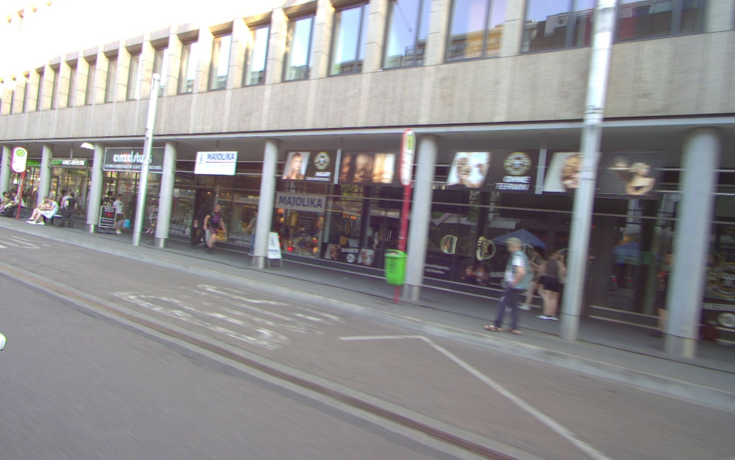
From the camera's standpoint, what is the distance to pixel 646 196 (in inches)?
279

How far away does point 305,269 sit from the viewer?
13.2m

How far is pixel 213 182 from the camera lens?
22.0 metres

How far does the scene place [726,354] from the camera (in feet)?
23.4

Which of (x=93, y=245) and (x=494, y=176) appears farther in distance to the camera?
(x=93, y=245)

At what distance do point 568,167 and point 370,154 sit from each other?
4.62 m

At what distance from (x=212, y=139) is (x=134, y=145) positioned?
18.8 ft

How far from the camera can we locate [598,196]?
746 centimetres

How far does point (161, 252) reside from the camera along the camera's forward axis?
12.9 meters

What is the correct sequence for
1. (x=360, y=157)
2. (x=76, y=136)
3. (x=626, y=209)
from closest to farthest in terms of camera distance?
(x=360, y=157)
(x=626, y=209)
(x=76, y=136)

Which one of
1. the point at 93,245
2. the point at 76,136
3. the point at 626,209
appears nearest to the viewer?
the point at 93,245

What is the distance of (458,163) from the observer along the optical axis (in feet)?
29.1

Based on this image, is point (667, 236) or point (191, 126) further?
point (191, 126)

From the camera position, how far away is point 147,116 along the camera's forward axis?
14562 millimetres

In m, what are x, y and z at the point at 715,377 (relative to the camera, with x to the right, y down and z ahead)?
(4.97, 2.03, 5.47)

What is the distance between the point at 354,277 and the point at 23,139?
65.0 feet

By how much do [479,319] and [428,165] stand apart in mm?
3546

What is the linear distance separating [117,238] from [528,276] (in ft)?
53.7

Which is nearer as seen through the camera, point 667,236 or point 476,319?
point 476,319

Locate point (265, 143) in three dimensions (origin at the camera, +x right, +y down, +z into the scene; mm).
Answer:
(-3297, -2675, 12578)

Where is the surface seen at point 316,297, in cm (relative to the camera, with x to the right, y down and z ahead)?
(-103, 133, 780)

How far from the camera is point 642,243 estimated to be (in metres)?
12.0

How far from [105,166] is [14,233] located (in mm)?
3983
